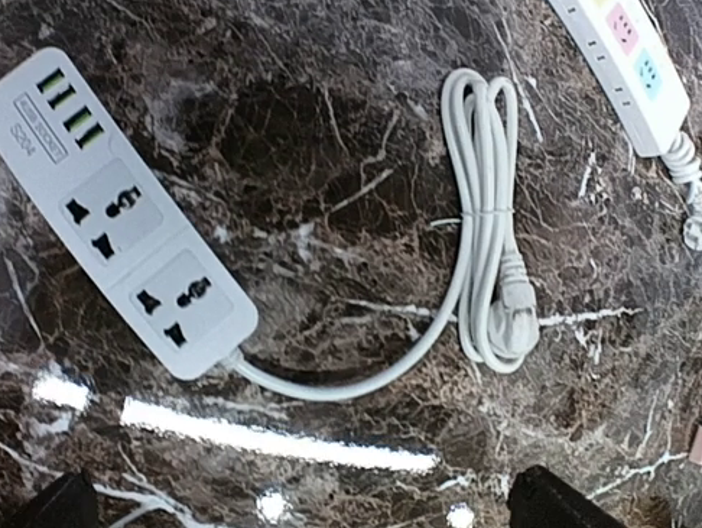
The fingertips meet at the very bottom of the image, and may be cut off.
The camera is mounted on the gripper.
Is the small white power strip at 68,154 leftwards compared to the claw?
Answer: yes
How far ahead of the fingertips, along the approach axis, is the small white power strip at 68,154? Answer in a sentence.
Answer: Only counting the approach direction, the small white power strip at 68,154 is forward of the fingertip plane by 12.7 cm.
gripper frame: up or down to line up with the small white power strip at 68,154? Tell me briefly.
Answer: Move the gripper up.
